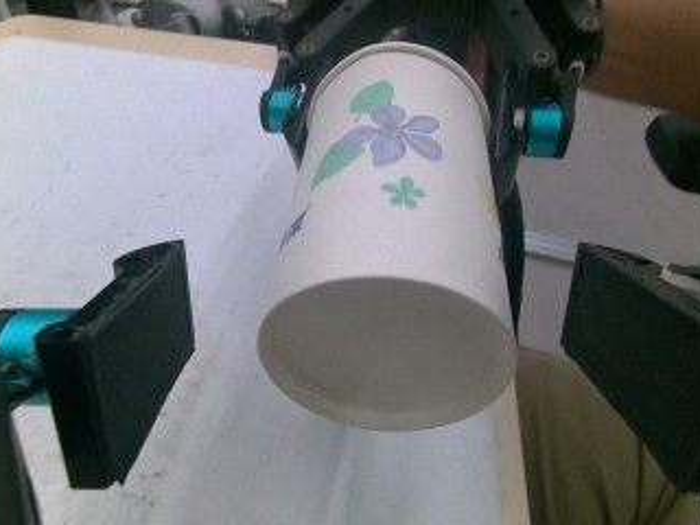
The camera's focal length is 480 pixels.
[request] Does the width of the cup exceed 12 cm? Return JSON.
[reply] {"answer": false}
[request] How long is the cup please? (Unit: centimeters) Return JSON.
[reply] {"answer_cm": 10.8}
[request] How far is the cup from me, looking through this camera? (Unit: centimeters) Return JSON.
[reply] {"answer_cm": 9.3}
